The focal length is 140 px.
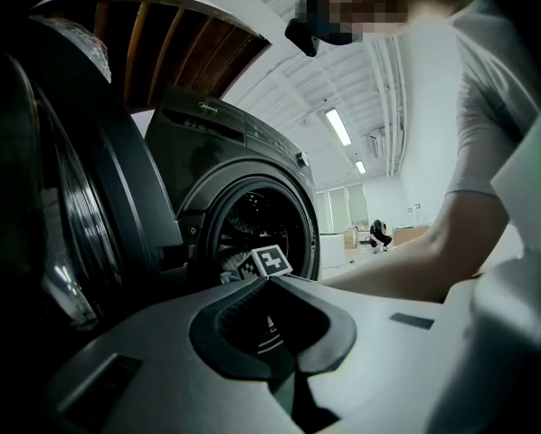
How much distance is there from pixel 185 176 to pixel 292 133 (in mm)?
3142

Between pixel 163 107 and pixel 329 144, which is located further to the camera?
pixel 329 144

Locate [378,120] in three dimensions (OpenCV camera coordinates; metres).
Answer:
(2.289, -2.001, 2.068)

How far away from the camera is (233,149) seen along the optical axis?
275 millimetres

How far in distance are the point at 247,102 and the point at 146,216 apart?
2547 mm

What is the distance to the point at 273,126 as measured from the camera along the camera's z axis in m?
2.48

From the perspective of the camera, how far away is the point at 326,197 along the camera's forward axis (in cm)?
561.3

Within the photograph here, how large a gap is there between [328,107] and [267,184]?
96.72 inches

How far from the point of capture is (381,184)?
14.203ft

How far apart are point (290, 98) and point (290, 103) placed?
0.11m

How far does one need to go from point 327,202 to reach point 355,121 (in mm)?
3632

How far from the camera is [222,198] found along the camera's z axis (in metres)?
0.26

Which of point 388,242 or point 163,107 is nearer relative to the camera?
point 163,107

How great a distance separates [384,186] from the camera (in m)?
4.25

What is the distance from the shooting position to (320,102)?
1.87m

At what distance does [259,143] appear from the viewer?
332 mm

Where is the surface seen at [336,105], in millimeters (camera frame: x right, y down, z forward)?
(1176, -1922, 1846)

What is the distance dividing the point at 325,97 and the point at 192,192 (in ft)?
8.78

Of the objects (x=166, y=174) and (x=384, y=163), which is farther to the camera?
(x=384, y=163)

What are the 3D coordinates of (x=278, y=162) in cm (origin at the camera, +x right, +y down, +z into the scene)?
(2.3, -15.8, 38.2)

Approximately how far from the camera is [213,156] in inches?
9.49

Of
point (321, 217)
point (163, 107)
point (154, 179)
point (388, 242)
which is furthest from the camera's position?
point (321, 217)

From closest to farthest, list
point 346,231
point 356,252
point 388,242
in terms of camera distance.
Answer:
point 388,242 < point 356,252 < point 346,231
